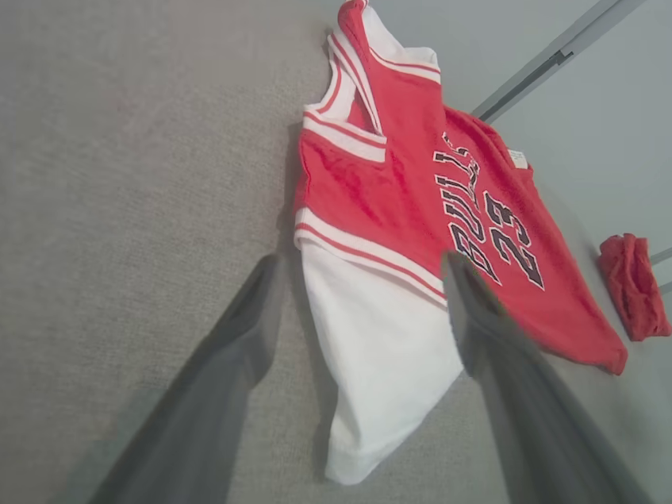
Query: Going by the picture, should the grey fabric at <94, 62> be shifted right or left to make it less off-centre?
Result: right
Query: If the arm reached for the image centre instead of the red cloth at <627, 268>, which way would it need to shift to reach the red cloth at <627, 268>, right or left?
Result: right
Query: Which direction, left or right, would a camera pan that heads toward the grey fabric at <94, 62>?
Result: left
